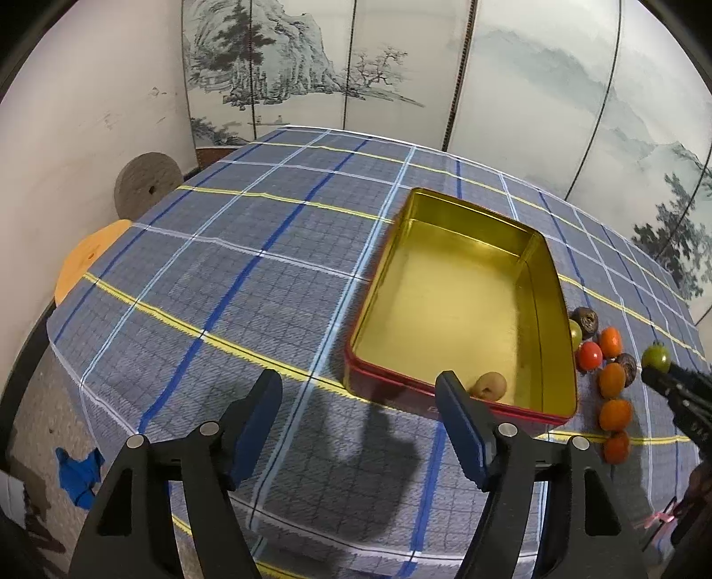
[INFO] the spot at x=545, y=187 camera distance: 75.1 cm
[INFO] the spot at x=376, y=198 camera distance: 36.4 cm
[INFO] the spot at x=320, y=309 camera distance: 23.5 cm
